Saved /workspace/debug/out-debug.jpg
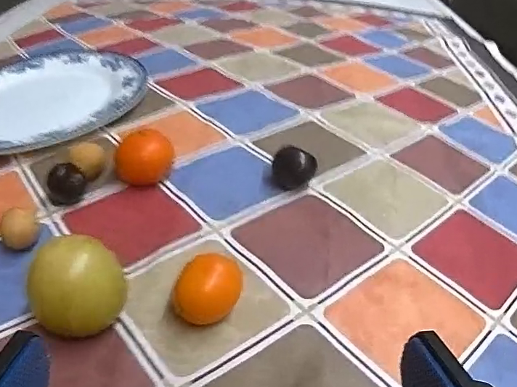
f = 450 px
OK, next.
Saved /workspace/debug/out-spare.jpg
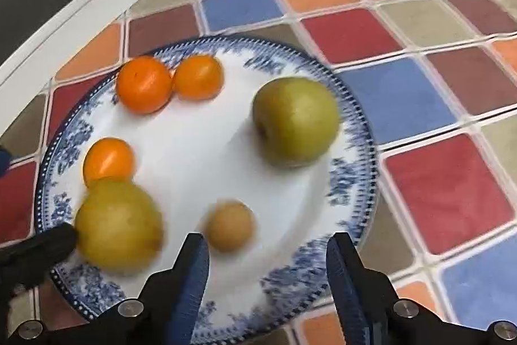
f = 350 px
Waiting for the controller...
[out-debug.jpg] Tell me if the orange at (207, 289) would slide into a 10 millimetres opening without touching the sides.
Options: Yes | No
No
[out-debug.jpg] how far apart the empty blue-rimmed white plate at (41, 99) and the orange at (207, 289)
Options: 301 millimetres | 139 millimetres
301 millimetres
